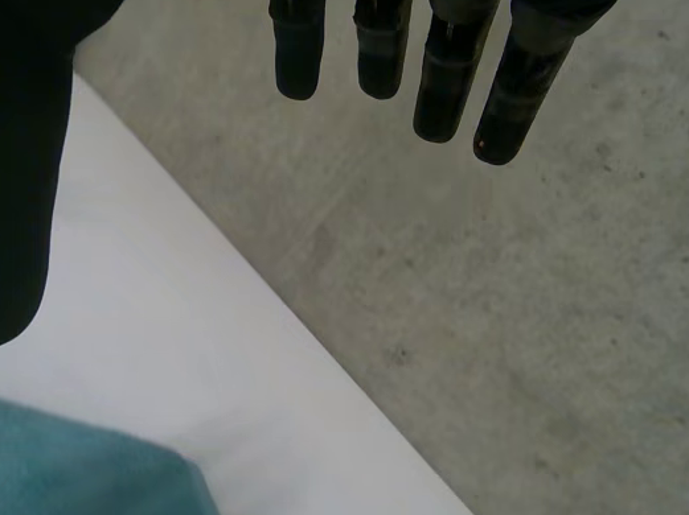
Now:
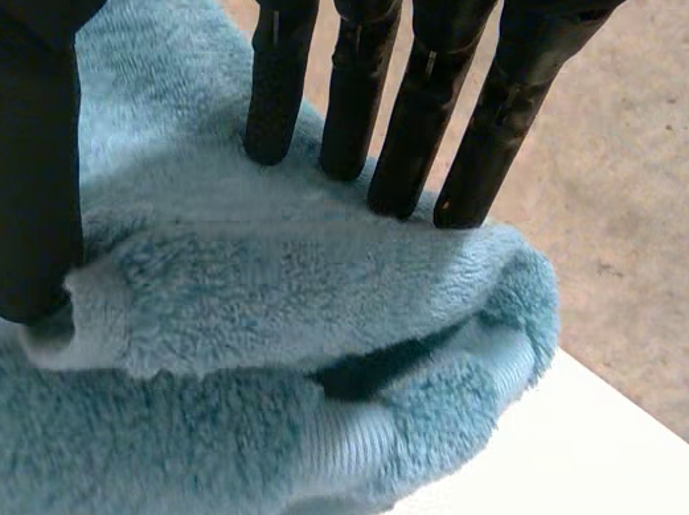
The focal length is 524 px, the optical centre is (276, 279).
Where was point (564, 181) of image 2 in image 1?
[509, 370]
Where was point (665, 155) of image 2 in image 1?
[608, 368]
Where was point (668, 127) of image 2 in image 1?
[613, 342]
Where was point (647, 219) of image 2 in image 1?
[586, 427]
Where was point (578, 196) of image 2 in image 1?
[522, 388]
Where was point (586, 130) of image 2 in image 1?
[535, 326]
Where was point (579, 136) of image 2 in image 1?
[528, 331]
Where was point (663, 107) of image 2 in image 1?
[609, 322]
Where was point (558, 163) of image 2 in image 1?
[506, 352]
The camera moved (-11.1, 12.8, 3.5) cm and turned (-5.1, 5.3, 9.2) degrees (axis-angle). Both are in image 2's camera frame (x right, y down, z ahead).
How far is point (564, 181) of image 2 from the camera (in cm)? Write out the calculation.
Match in image 1: (509, 370)
Lens distortion: small
With the camera's turn undone = (509, 370) rotated by (5.1, -5.3, -9.2) degrees = (459, 288)
Parallax in y = 288 - 181 = 107 px
Pixels from centre = 288 - 279 = 9 px
Depth = (focal length * move down - pixels from centre * move ahead) / parallax = (524 * 12.8 - 9 * 3.5) / 107 = (6707.2 - 31.5) / 107 = 6675.7 / 107 = 62.4 cm
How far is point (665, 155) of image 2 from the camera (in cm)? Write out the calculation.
Match in image 1: (608, 368)
Lens distortion: small
With the camera's turn undone = (608, 368) rotated by (5.1, -5.3, -9.2) degrees = (548, 270)
Parallax in x = 548 - 665 = -117 px
Pixels from centre = 548 - 276 = 272 px
Depth = (focal length * move right - pixels from centre * move ahead) / parallax = (524 * (-11.1) - 272 * 3.5) / (-117) = (-5816.4 - 952) / (-117) = -6768.4 / (-117) = 57.8 cm
